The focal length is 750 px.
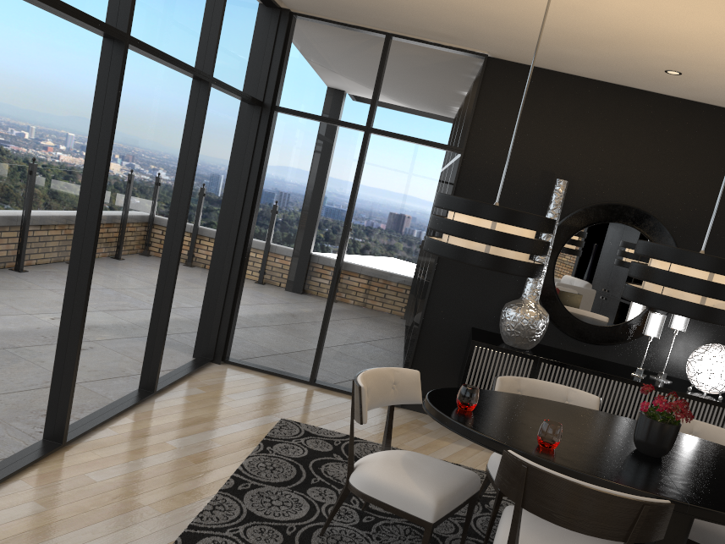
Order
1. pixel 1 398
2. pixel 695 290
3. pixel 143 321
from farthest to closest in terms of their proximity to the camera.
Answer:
pixel 143 321
pixel 1 398
pixel 695 290

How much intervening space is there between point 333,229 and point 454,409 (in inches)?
110

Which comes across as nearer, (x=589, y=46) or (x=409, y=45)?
(x=589, y=46)

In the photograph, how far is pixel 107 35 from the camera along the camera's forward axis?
3.45 meters

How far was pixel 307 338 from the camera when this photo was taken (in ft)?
19.5

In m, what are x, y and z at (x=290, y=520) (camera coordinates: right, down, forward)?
(-0.35, 1.19, 3.50)

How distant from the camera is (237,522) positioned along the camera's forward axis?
132 inches

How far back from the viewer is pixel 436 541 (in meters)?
3.63

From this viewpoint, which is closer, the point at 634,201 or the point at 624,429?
the point at 624,429

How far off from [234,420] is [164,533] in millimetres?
1607

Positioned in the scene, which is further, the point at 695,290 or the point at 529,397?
the point at 529,397

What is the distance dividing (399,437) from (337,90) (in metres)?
2.63

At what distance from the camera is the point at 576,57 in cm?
500

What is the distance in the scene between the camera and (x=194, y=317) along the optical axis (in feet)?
17.9

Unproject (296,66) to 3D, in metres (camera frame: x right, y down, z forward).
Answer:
(-0.50, -1.54, 5.77)

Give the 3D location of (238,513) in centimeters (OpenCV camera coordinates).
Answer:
(-59, 114, 345)

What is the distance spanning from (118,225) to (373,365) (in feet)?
8.38

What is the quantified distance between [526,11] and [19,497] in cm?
353

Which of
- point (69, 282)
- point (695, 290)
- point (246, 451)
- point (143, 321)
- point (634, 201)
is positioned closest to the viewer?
point (695, 290)

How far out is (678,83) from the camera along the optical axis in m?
5.02

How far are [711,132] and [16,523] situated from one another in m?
5.03

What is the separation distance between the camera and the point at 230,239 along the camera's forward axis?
5816mm

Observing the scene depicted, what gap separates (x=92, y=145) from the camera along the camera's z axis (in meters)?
3.54
